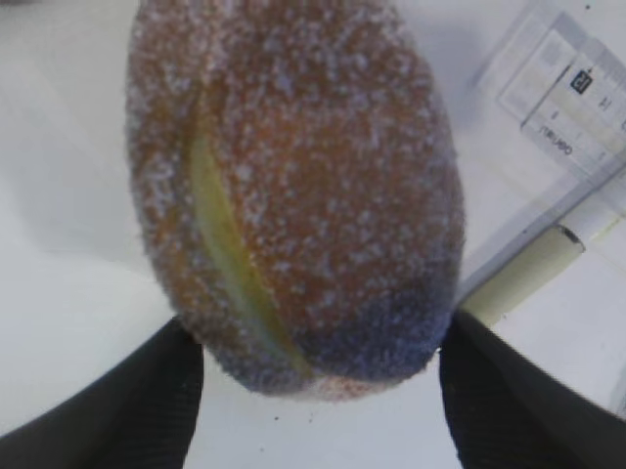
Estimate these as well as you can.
Q: Which is nearer to us in this shot, the spot at (201, 59) or the spot at (473, 63)?
A: spot at (201, 59)
Q: Estimate how far from the lens the bread at (293, 185) is. Use centimetres.
A: 8.1
Q: Quick one: depth of the spot at (192, 182) in centimetres?
A: 8.2
Q: How far is the spot at (171, 213) from where the picture was taken in centimetres?
A: 8.3
Q: The spot at (338, 259) is how far from the camera in centimetres?
A: 8.5
Q: What's the distance to the spot at (304, 219) from the camera position in centimetres?
A: 8.2
Q: Tell me the distance from the viewpoint to the spot at (328, 281). Use centimetres.
A: 8.6
